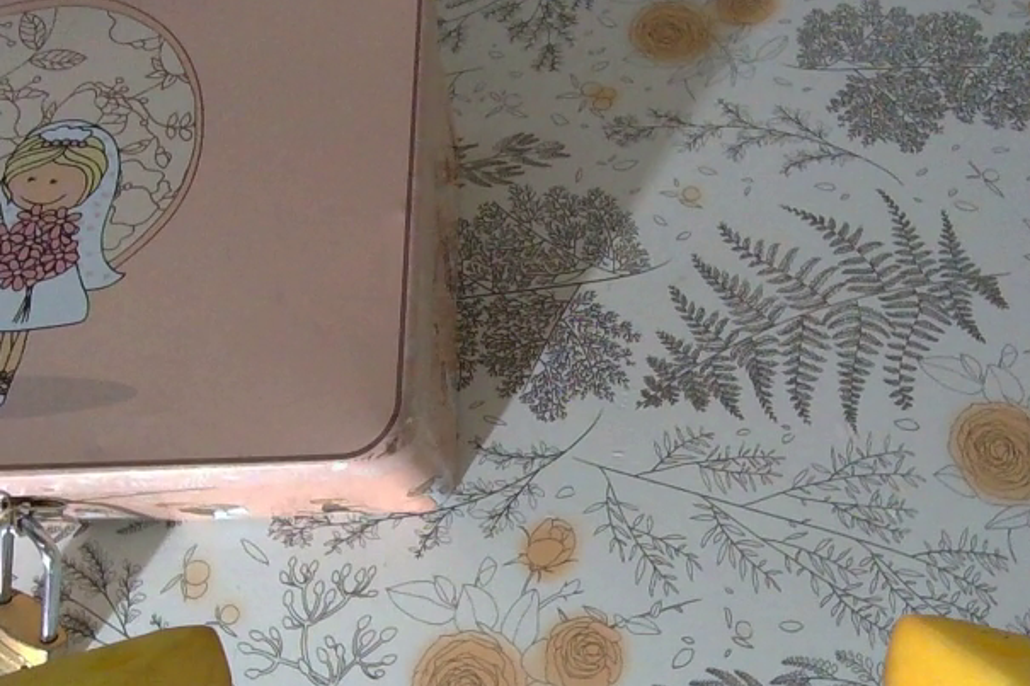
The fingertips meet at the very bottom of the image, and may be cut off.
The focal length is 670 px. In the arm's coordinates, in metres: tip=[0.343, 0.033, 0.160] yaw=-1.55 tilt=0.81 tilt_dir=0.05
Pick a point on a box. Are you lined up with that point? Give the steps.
Box: at (228, 208)
Where the gripper would land if it went straight down: (568, 657)
Offset right in the image ≈ -0.093 m
Offset up in the image ≈ 0.122 m
Image right, in the arm's axes = (cos(yaw), sin(yaw)) = (cos(-1.55), sin(-1.55)) = (0.021, -1.000)
Image up, in the arm's axes = (-sin(yaw), cos(yaw)) = (1.000, 0.021)
Move = offset right * image right + offset up * image up = -0.093 * (0.021, -1.000) + 0.122 * (1.000, 0.021) = (0.120, 0.096) m
New position = tip + move = (0.343, 0.033) + (0.120, 0.096) = (0.463, 0.129) m
Length of the move = sqrt(0.120^2 + 0.096^2) = 0.154 m
Lined up (within 0.02 m)? 0.154 >= 0.02, so no
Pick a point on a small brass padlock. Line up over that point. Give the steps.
Small brass padlock: at (31, 634)
Where the gripper would land if it went straight down: (568, 657)
Offset right in the image ≈ -0.173 m
Offset up in the image ≈ 0.010 m
Image right, in the arm's axes = (cos(yaw), sin(yaw)) = (cos(-1.55), sin(-1.55)) = (0.021, -1.000)
Image up, in the arm's axes = (-sin(yaw), cos(yaw)) = (1.000, 0.021)
Move = offset right * image right + offset up * image up = -0.173 * (0.021, -1.000) + 0.010 * (1.000, 0.021) = (0.006, 0.173) m
New position = tip + move = (0.343, 0.033) + (0.006, 0.173) = (0.349, 0.206) m
Length of the move = sqrt(0.006^2 + 0.173^2) = 0.173 m
Lined up already (within 0.02 m)? 0.173 >= 0.02, so no
